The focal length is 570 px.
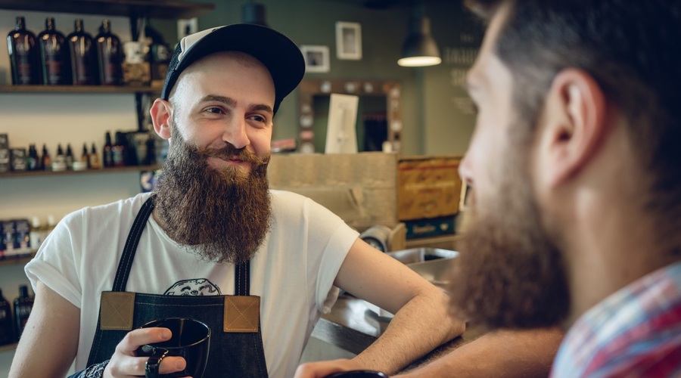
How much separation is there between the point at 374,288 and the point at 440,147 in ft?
21.4

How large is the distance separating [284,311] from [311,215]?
269 mm

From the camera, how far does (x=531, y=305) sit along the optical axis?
61cm

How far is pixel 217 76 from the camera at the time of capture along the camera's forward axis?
1.44 metres

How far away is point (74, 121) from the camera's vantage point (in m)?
3.77

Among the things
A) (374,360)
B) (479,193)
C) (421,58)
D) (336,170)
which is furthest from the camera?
(421,58)

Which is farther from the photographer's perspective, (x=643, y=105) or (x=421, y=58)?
(x=421, y=58)

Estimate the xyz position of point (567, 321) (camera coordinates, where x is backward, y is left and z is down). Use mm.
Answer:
(-624, -247, 144)

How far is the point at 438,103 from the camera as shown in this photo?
7.77 meters

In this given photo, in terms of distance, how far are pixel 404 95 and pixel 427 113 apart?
1.30ft

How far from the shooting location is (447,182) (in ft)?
12.0

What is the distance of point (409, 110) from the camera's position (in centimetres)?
769

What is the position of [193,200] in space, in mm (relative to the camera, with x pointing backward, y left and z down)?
(-1456, 374, 30)

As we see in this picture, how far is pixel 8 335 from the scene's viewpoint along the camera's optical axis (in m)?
3.40

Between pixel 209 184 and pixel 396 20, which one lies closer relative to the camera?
pixel 209 184

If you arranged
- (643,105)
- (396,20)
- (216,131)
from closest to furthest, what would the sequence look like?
1. (643,105)
2. (216,131)
3. (396,20)

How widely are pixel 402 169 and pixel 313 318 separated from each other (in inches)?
77.3

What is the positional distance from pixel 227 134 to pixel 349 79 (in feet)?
19.4

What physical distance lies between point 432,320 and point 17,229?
120 inches

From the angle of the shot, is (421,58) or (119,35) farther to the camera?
(421,58)

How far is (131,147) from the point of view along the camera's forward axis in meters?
3.81

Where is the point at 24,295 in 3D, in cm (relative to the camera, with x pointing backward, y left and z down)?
(-330, 182, 62)

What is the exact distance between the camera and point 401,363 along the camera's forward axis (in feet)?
4.05
